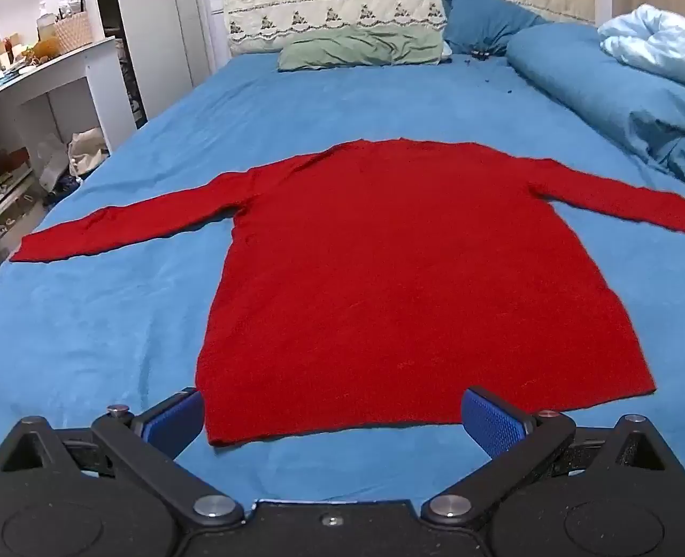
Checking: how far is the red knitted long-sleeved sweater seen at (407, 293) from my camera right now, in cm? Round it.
39 cm.
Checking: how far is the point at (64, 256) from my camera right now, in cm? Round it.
49 cm.
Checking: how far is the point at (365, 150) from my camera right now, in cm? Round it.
67 cm.
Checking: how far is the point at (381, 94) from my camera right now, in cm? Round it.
97 cm.
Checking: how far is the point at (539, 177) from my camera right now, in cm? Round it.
56 cm.
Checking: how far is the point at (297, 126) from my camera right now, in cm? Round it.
81 cm.
